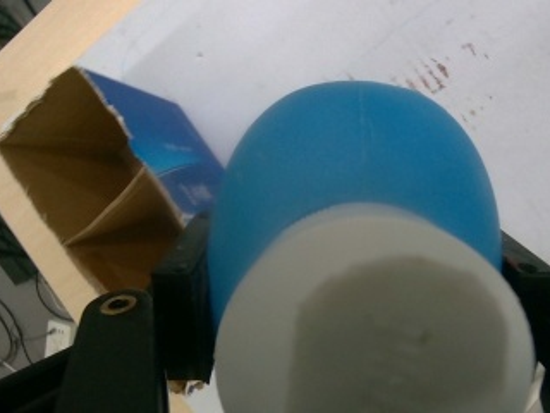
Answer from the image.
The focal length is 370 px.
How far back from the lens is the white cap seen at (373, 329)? approx. 2.1 inches
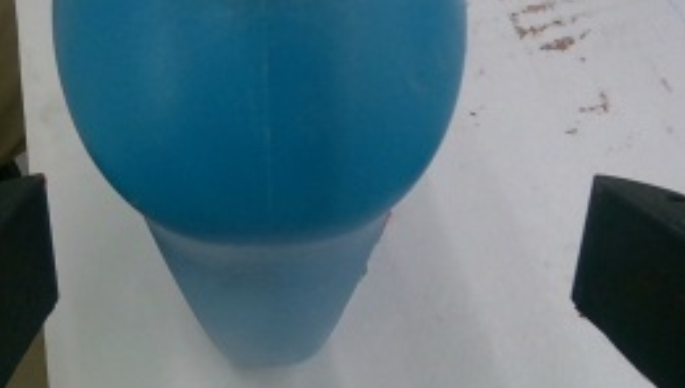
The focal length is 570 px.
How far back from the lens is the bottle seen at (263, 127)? approx. 2.3 inches
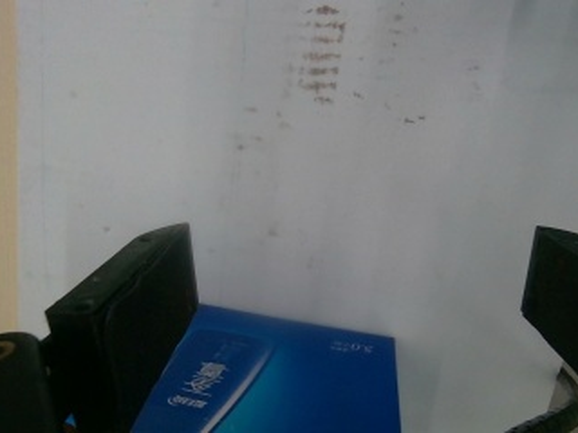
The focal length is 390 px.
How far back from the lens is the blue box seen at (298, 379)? approx. 10.3 inches
